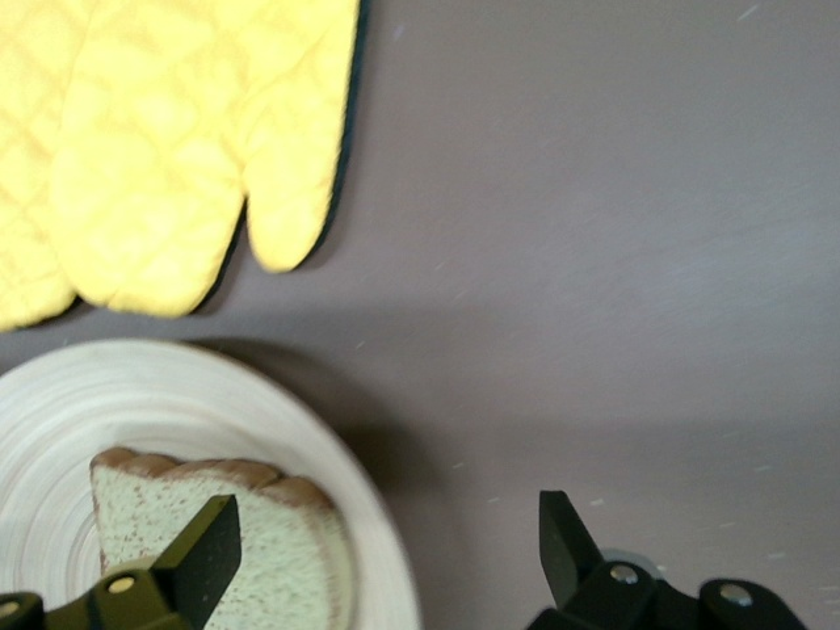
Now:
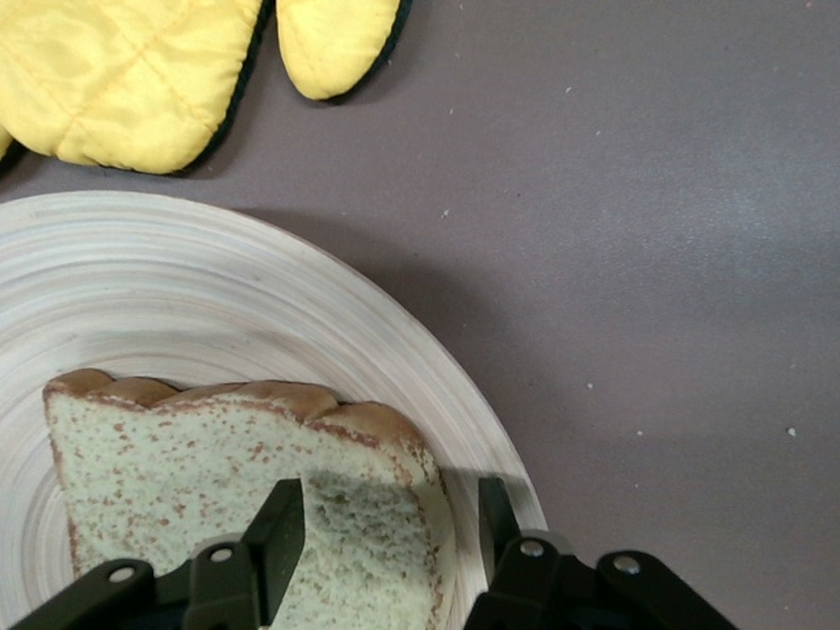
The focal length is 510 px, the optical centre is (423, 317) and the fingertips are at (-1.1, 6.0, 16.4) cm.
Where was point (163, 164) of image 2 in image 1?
[174, 313]
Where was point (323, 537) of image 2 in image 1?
[264, 567]
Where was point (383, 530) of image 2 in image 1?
[300, 563]
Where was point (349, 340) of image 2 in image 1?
[284, 436]
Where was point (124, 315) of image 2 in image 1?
[144, 413]
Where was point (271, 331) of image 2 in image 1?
[237, 427]
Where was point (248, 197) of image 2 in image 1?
[231, 329]
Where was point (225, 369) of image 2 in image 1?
[208, 450]
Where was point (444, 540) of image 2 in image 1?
[340, 571]
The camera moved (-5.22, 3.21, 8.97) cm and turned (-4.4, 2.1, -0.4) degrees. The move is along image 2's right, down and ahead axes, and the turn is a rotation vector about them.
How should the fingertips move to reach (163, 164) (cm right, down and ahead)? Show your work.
Match in image 1: (174, 313)
Lens distortion: small
Corrected for the turn = (174, 313) rotated by (4.4, -2.1, 0.4) degrees = (150, 271)
Parallax in y = 271 - 164 = 107 px
Pixels from centre = 271 - 317 = -46 px
Depth = (focal length · move down - pixels from centre · move ahead) / parallax = (510 · 3.21 - (-46) · 8.97) / 107 = (1637.1 - (-412.62)) / 107 = 2049.72 / 107 = 19.2 cm
Right of the camera = (x - centre x) · depth / focal length = (163 - 423) · 19.2 / 510 = -9.8 cm
Down from the camera = (y - centre y) · depth / focal length = (164 - 317) · 19.2 / 510 = -5.8 cm
Offset = (right, down, depth) - fingertips = (-9.8, -5.8, 19.2) - (-1.1, 6.0, 16.4) = (-8.7, -11.8, 2.8) cm
Between the fingers? no
